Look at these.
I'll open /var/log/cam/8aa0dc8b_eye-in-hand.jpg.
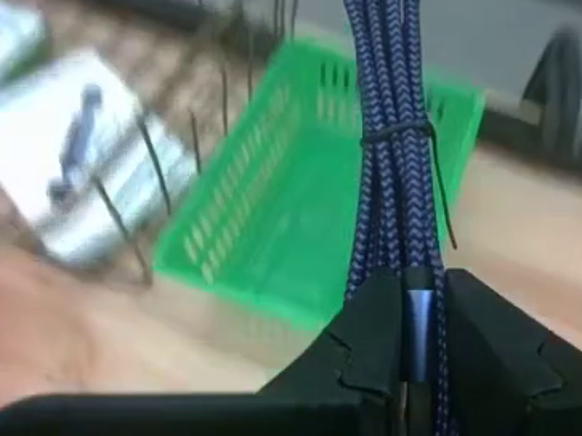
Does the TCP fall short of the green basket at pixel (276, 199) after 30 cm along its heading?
No.
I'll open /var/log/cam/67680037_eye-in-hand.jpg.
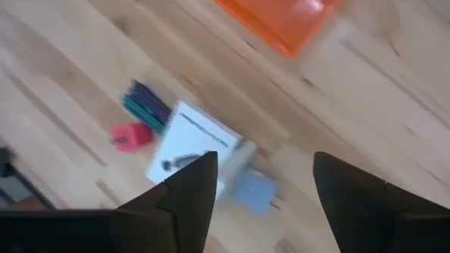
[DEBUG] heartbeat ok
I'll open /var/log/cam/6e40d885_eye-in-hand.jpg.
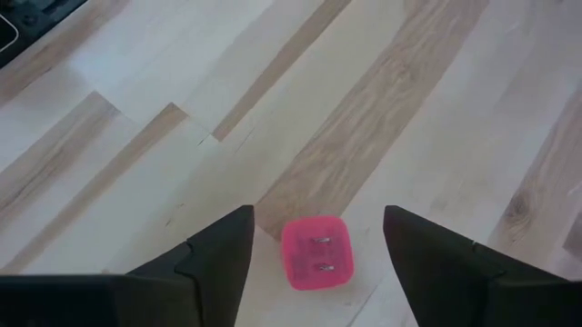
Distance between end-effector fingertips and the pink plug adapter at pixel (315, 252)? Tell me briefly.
roughly 4.1 cm
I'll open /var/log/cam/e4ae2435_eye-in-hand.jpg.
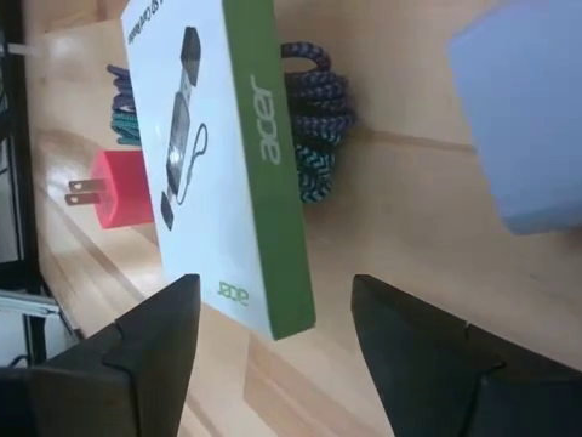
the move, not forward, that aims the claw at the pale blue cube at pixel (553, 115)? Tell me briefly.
Slide 3.8 cm right and 5.0 cm up.
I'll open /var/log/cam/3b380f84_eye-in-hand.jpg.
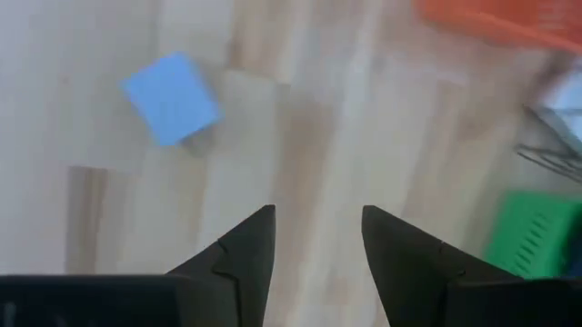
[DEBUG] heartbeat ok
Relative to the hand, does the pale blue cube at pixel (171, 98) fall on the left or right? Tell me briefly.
Should be left.
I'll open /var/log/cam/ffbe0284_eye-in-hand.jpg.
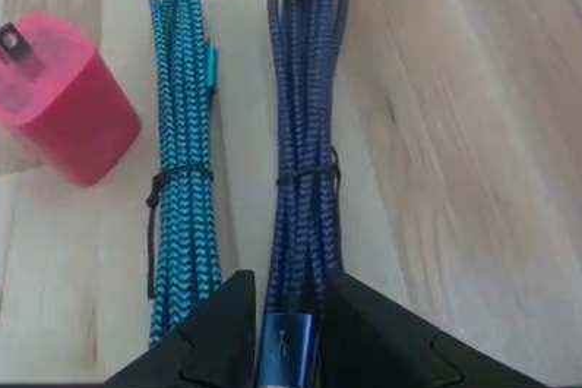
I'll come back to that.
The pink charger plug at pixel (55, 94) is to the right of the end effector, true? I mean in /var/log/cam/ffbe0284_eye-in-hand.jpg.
No.
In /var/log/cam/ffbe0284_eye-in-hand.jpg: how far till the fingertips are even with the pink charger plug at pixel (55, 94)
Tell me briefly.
I'd say 3.2 cm.
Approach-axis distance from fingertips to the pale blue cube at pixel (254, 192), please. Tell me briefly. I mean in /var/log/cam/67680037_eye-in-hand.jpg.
Roughly 14.1 cm.
